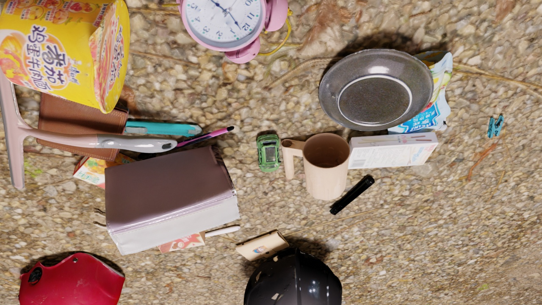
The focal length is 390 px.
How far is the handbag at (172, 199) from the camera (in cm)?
64.6
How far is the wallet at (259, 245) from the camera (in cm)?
96.6
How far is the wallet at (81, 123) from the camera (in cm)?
59.7
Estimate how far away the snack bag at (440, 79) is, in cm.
66.3
